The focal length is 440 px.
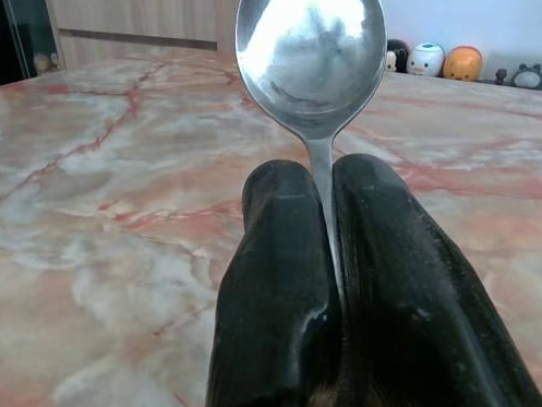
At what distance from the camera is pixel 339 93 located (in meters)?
0.114

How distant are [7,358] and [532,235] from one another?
1.137 feet

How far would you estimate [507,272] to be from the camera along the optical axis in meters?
0.285

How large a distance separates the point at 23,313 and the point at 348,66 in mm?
233

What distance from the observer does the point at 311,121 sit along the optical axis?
0.116 meters

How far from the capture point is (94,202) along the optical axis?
1.180ft

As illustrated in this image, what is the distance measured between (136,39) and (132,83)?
1.704 ft

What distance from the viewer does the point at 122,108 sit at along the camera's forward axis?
58.0 centimetres

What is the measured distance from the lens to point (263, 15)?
0.113 metres

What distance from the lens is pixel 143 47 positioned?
3.733ft

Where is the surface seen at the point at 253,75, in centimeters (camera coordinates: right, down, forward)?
(-0.5, -3.3, 11.4)

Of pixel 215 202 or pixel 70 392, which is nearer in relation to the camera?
pixel 70 392

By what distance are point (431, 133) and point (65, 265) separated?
0.406m

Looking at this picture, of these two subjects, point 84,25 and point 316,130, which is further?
point 84,25

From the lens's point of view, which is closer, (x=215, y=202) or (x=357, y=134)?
(x=215, y=202)

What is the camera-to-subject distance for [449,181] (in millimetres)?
399

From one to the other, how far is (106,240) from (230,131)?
0.231m

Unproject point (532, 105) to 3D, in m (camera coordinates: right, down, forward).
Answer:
(0.373, -0.140, 0.617)

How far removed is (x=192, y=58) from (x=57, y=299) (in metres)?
0.678

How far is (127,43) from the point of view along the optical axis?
3.797ft

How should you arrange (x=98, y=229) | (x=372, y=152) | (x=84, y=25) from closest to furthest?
(x=98, y=229), (x=372, y=152), (x=84, y=25)

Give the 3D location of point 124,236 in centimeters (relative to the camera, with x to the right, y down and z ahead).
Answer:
(-10.5, 2.4, 31.7)

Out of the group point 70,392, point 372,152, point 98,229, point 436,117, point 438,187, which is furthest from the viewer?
point 436,117
